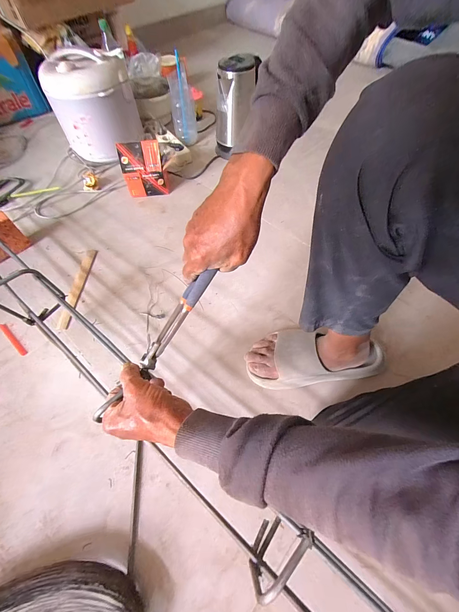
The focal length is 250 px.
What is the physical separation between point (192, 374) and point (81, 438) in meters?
0.226

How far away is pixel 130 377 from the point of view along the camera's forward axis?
0.305 metres

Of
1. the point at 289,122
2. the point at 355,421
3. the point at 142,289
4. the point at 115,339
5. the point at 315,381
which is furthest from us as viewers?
the point at 142,289

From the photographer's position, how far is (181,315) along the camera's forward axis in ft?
1.029

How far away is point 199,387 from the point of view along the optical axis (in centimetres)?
51.1

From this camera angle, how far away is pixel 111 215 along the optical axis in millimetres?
772

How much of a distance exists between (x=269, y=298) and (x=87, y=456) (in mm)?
484

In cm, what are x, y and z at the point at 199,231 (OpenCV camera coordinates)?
(-3.3, -8.2, 27.8)

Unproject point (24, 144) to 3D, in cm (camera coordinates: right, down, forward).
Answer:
(-78.4, -61.7, 96.6)

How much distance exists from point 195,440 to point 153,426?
0.173 ft

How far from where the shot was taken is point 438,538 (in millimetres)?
148

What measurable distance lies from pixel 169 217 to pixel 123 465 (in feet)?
2.082

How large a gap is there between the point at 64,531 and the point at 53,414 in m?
0.189

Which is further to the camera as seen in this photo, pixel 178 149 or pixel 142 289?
pixel 178 149

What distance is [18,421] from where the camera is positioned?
478mm

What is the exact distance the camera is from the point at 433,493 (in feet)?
0.530

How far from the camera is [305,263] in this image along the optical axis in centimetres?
69.0

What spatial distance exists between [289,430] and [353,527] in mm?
76

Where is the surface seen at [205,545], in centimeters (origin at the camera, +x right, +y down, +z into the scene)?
(-3.7, 36.8, 38.9)

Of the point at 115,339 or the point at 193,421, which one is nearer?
the point at 193,421

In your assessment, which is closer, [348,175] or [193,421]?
[348,175]

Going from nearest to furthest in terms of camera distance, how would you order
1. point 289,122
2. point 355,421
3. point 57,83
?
1. point 289,122
2. point 355,421
3. point 57,83

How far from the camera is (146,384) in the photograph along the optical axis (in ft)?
0.971
